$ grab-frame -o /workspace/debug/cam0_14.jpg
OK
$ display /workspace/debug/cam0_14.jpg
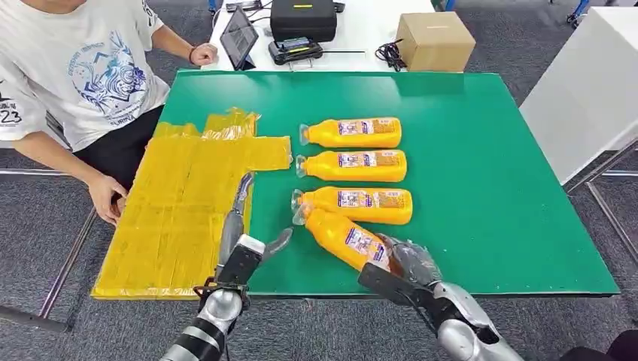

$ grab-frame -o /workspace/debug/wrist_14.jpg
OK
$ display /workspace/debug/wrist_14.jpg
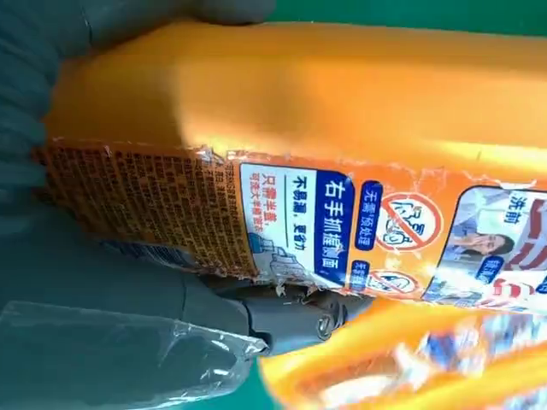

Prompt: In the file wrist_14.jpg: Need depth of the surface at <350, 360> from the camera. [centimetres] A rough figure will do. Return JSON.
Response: {"estimate_cm": 21}

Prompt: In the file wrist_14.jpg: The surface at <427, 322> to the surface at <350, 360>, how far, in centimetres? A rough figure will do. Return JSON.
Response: {"estimate_cm": 5}

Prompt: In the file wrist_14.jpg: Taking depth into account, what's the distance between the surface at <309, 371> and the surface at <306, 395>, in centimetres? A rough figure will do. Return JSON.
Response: {"estimate_cm": 2}

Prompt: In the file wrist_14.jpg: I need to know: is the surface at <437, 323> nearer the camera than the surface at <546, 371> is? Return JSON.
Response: {"estimate": true}

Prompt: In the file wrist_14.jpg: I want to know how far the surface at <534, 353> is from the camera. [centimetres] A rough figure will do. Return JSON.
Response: {"estimate_cm": 25}

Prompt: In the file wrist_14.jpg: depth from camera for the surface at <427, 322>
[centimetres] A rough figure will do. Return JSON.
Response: {"estimate_cm": 19}

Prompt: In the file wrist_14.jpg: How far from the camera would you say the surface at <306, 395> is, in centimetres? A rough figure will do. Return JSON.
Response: {"estimate_cm": 22}

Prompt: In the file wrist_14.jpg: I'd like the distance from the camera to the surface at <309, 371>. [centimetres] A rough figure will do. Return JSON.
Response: {"estimate_cm": 21}

